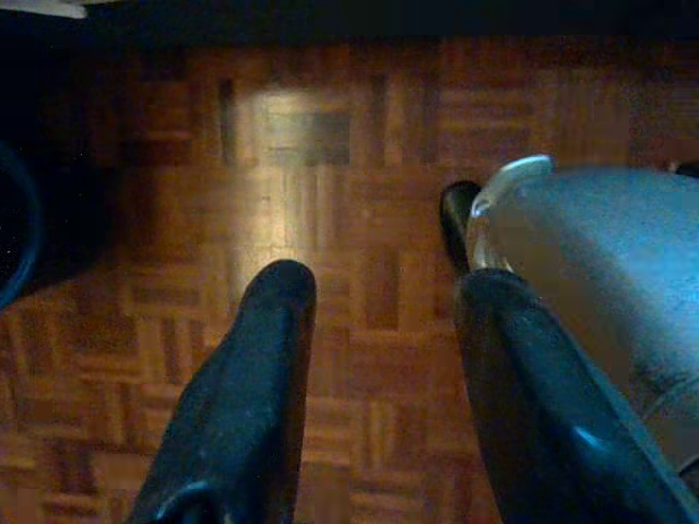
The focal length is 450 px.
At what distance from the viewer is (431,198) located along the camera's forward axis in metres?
0.623

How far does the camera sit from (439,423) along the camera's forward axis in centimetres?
69.3

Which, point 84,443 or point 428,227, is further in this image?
point 84,443

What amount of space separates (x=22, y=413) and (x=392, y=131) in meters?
0.774

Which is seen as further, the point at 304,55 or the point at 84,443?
the point at 84,443

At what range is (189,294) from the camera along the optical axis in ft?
2.219

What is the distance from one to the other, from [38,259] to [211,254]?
0.217 m

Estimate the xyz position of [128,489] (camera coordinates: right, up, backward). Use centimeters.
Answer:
(-40.0, -39.8, -76.4)

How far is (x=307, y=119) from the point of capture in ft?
2.017

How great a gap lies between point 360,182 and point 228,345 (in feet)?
1.879

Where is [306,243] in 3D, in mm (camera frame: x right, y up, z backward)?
(-73, 28, -648)

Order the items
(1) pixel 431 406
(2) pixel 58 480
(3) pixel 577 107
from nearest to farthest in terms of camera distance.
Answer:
(3) pixel 577 107 → (1) pixel 431 406 → (2) pixel 58 480

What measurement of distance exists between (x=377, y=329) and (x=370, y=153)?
25.9cm

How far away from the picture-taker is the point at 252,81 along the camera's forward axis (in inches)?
24.06

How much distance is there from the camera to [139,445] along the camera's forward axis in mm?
743

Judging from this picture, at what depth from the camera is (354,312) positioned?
2.177ft

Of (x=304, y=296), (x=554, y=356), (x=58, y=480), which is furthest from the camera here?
(x=58, y=480)

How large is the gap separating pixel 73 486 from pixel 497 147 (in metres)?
0.908

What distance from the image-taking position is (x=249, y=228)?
647 millimetres

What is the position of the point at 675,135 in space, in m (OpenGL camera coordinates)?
(0.426, 0.170, -0.582)

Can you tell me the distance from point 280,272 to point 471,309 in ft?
0.132

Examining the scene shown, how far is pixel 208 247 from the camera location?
2.168ft

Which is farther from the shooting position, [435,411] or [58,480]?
[58,480]
